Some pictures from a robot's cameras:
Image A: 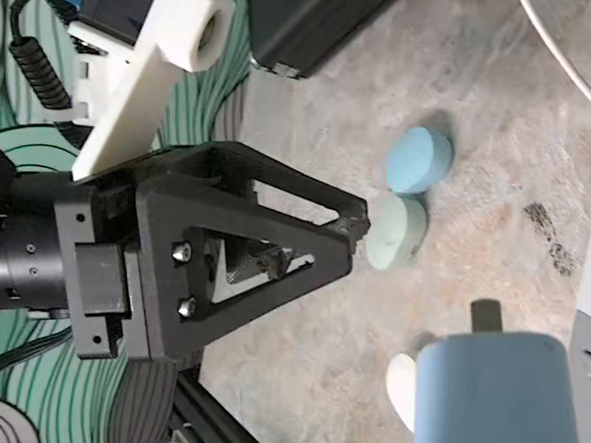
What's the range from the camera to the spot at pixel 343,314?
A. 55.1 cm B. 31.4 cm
A

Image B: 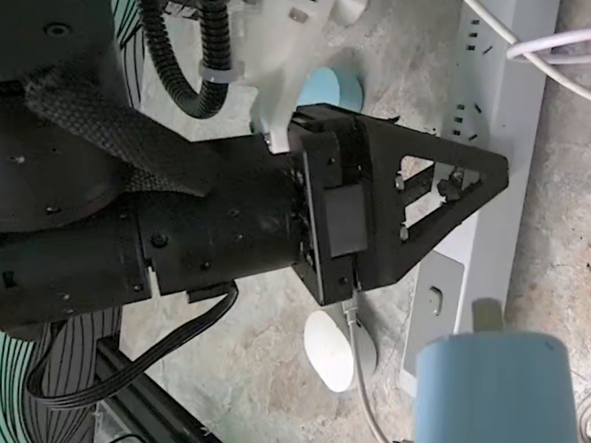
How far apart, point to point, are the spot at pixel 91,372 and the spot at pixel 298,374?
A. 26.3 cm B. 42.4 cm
B

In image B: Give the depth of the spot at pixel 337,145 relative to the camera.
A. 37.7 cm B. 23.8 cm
B

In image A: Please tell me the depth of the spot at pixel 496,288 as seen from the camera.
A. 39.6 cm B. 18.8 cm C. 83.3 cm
A

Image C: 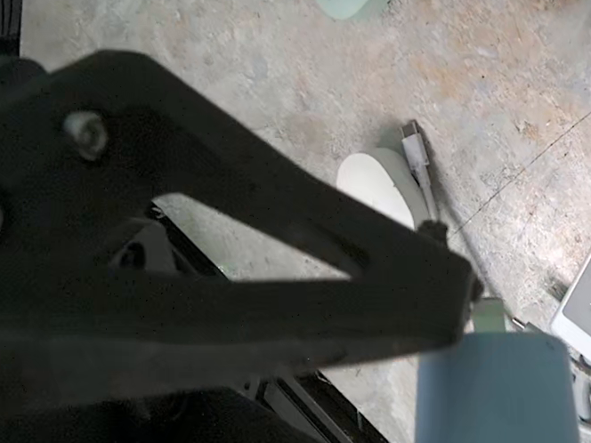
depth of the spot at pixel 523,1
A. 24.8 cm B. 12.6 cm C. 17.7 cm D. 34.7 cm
A

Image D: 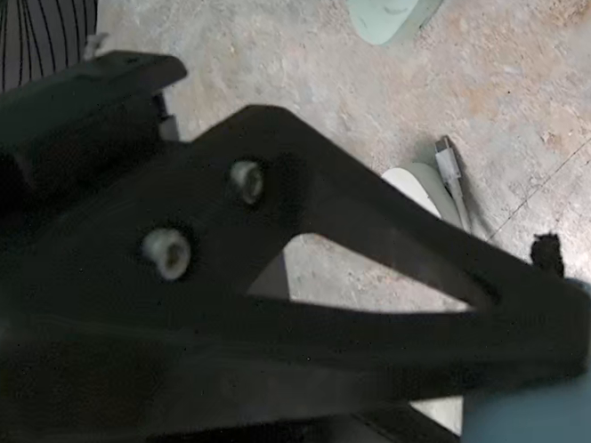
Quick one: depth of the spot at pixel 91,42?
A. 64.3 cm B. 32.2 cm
A

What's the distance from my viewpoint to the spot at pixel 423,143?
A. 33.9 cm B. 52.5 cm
A

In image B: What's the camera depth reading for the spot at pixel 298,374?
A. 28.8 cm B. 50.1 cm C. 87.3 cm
B

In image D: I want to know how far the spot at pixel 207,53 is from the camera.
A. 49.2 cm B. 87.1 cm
A

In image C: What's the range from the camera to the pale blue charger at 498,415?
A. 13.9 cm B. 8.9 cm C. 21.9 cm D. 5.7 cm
B

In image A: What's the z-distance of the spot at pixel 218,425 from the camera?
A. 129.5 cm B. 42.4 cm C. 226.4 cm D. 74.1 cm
D

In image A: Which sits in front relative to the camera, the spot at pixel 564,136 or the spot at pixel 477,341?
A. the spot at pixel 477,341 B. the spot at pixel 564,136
A

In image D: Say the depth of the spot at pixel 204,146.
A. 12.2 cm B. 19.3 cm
A

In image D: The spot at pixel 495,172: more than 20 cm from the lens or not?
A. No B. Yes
B

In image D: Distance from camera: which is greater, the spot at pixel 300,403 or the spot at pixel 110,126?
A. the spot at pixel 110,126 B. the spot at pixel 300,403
A

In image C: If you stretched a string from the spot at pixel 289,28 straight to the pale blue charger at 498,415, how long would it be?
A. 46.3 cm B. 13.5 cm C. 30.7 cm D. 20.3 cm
C

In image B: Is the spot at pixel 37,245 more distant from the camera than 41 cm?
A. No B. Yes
A

